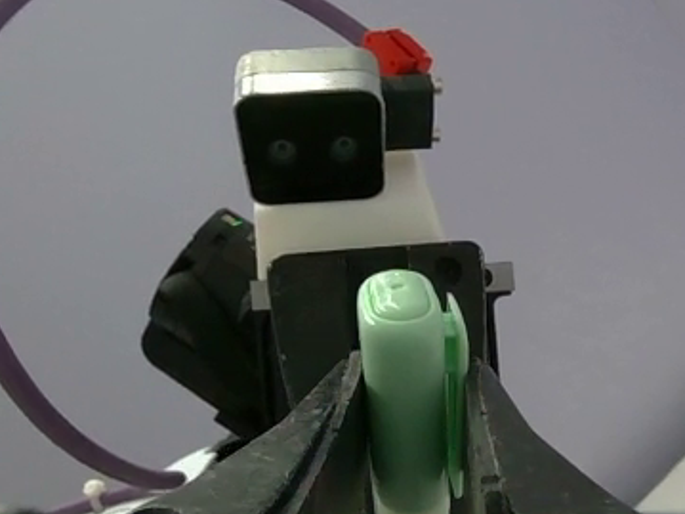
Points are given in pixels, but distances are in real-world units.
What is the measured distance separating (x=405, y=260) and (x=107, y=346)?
558 mm

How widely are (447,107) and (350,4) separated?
13.9 cm

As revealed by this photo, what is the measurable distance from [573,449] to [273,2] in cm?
55.3

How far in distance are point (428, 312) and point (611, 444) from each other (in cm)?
75.2

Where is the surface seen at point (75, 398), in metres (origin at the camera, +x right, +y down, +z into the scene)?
(-0.240, 0.129, 0.708)

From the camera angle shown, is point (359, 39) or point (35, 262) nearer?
point (359, 39)

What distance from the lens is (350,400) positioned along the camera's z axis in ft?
0.407

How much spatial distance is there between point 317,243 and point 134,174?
0.527 m

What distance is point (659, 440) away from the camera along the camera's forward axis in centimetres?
80.3

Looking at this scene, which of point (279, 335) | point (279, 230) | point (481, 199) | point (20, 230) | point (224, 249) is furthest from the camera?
point (481, 199)

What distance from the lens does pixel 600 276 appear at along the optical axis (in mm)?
796

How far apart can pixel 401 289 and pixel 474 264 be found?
0.082m

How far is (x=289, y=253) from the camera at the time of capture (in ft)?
0.756

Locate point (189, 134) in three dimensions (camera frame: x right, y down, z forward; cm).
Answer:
(-14.0, -11.3, 72.9)

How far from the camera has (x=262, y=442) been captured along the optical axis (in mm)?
104

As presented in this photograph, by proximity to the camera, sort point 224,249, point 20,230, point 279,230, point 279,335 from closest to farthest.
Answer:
1. point 279,335
2. point 279,230
3. point 224,249
4. point 20,230

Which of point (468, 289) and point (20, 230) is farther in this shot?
point (20, 230)

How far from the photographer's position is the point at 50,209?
0.709m

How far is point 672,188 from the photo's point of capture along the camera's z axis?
811 millimetres

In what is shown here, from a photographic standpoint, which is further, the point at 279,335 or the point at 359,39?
the point at 359,39

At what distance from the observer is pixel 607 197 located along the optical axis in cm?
79.8

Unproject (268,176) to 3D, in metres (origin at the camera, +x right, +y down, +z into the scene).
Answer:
(-0.021, -0.024, 0.228)

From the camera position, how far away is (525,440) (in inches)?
3.91
